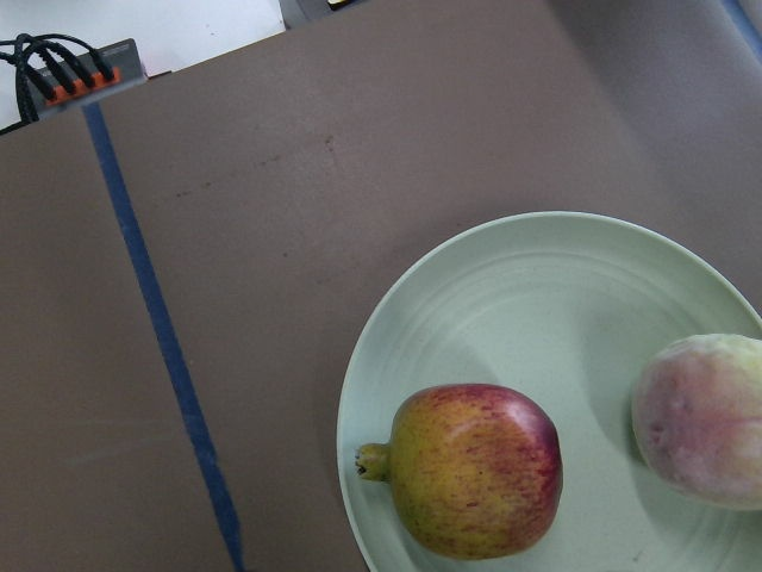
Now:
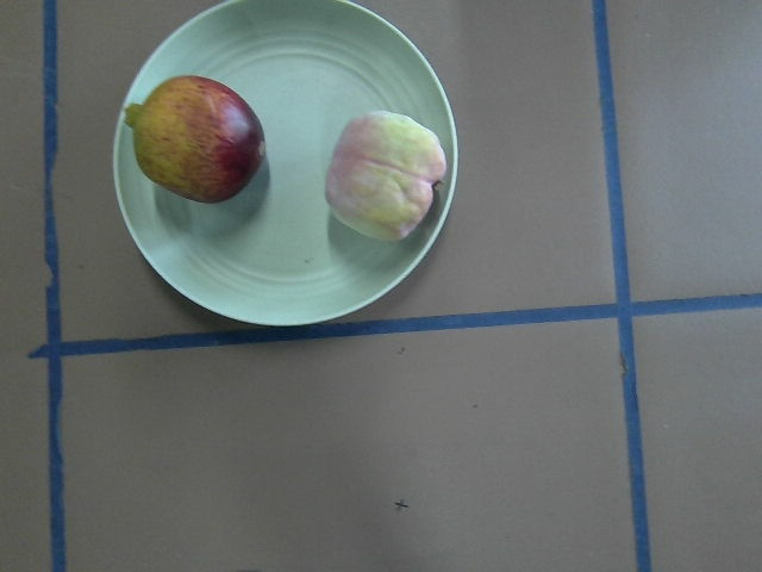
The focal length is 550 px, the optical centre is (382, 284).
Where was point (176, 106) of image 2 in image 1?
[469, 450]
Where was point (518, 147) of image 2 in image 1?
out of view
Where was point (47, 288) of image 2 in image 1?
out of view
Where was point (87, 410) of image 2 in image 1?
out of view
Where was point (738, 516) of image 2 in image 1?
out of view
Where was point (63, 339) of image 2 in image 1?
out of view
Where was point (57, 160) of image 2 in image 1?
[245, 540]
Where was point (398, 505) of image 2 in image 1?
out of view
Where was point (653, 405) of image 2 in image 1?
out of view
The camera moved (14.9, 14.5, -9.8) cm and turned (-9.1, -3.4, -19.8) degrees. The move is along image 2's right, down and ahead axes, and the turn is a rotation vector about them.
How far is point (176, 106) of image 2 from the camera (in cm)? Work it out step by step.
In image 1: (469, 450)
Lens distortion: small
Without the rotation = (469, 450) rotated by (9.1, 3.4, 19.8) degrees = (453, 385)
Disparity in y = 385 - 106 = 279 px
Pixels from centre = 385 - 284 = 101 px
Depth = (focal length · move down - pixels from centre · move ahead) / disparity = (550 · 14.5 - 101 · (-9.8)) / 279 = (7975 - (-989.8)) / 279 = 8964.8 / 279 = 32.1 cm
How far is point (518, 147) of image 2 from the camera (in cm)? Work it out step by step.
In image 1: out of view, so can't triangulate
Estimated depth ≈ 39.8 cm
